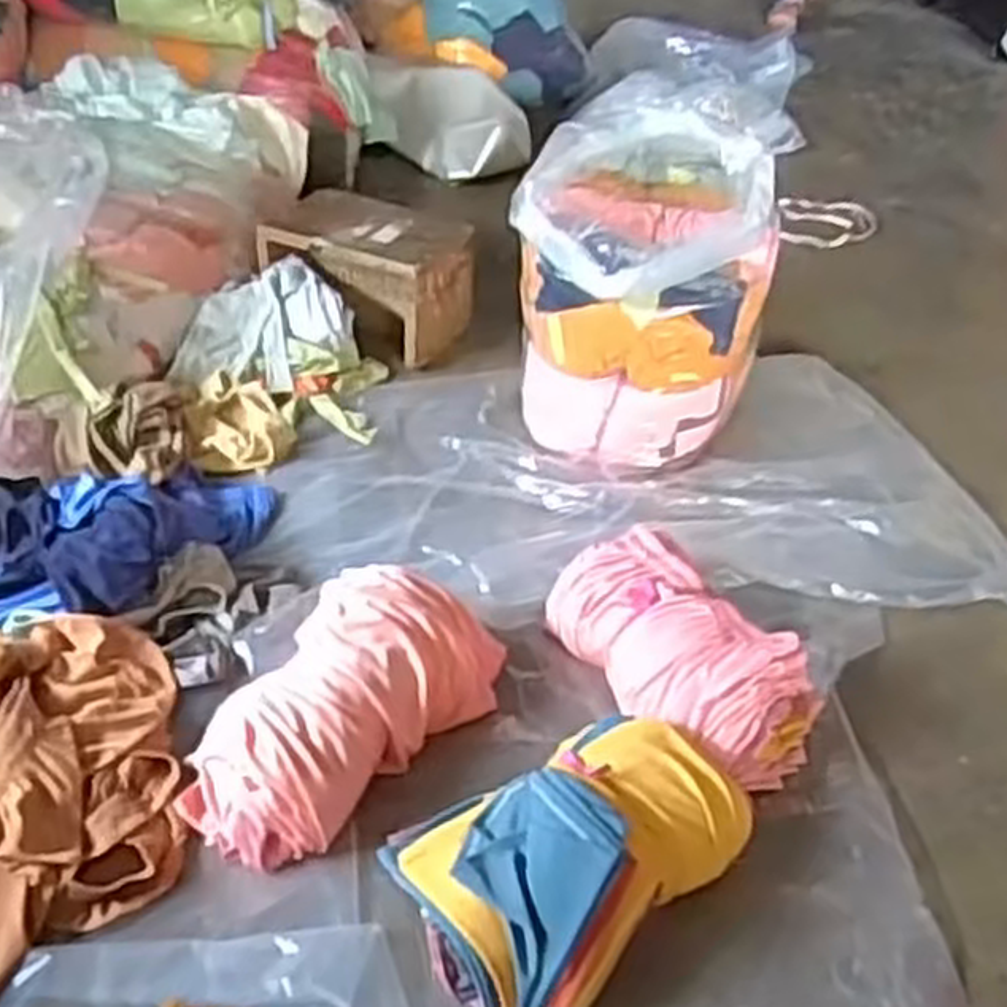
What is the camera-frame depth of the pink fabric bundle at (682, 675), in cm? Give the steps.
Edge pixels: (560, 572), (806, 760)
Physical span across the view ~ 35.2 cm
Span in the image = sqrt((806 - 560)**2 + (760 - 572)**2) = 310 px
Focal length ~ 1200 px
Distance = focal length * physical span / span in the image = 1200 * 35.2 / 310 = 136.3 cm
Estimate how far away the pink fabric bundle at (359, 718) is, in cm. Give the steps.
Edge pixels: (207, 844), (456, 596)
Physical span across the view ~ 37.9 cm
Span in the image = sqrt((456 - 207)**2 + (844 - 596)**2) = 351 px
Distance = focal length * physical span / span in the image = 1200 * 37.9 / 351 = 129.6 cm
